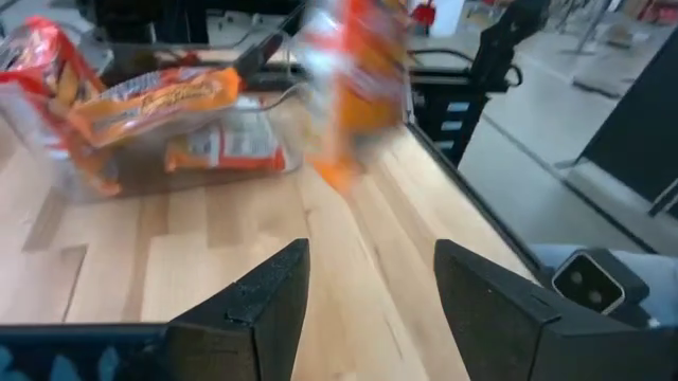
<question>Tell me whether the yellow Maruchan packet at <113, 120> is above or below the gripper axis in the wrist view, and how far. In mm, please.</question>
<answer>Target offset 19 mm up.</answer>
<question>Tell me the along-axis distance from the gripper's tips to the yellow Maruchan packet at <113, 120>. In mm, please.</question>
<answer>170 mm ahead.</answer>
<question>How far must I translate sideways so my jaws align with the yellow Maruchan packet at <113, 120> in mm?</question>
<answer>Estimate: 187 mm left.</answer>
